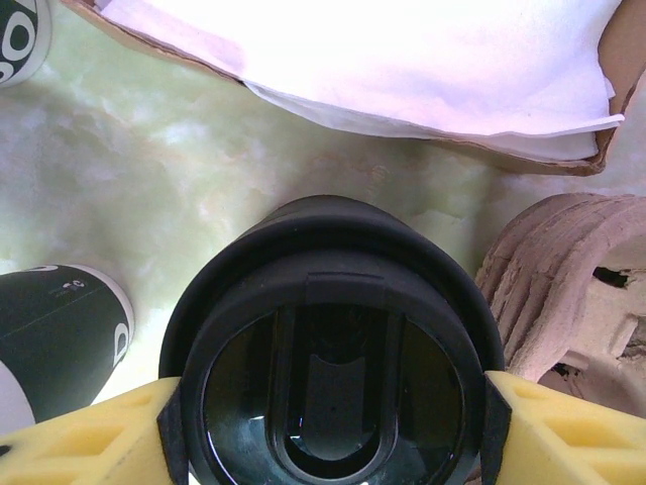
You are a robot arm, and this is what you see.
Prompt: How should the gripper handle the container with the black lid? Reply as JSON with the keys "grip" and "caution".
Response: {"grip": "hold it firmly around the sides and keep it upright", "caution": "avoid tipping it, as it may have liquid inside"}

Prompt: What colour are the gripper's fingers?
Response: Yellow, with black tips

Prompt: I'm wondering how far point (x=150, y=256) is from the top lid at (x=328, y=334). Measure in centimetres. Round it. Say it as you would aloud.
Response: fifteen centimetres

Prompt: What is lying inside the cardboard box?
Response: White paper or tissue is lying inside the cardboard box.

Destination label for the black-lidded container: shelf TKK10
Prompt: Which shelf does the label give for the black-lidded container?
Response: The label gives shelf TKK10.

